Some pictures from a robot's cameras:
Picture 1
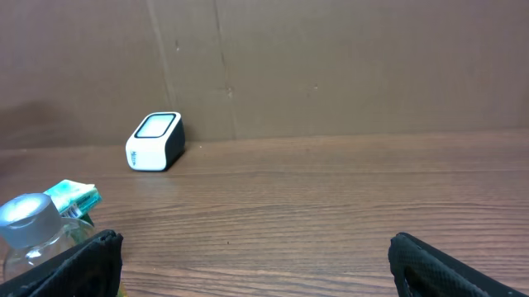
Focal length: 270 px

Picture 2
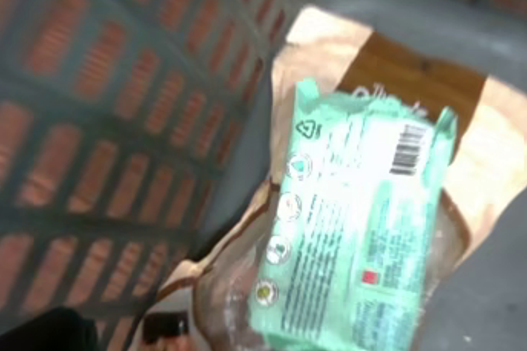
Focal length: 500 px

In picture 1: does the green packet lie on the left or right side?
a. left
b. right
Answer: a
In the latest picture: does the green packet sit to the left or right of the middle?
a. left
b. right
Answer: b
